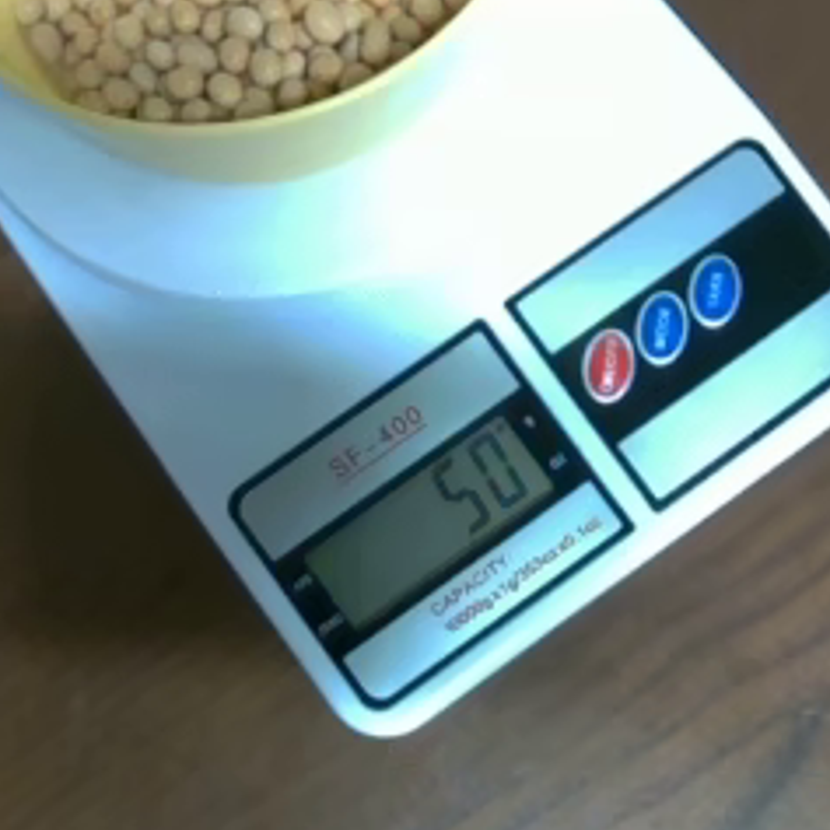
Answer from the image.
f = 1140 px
For the display, the width is 2.0 cm.
The camera is separated from the display by 24.0 cm.
The length of the display is about 5.1 cm.
The distance separating the display at (446, 509) and the white scale at (464, 351) is roughly 3.4 cm.
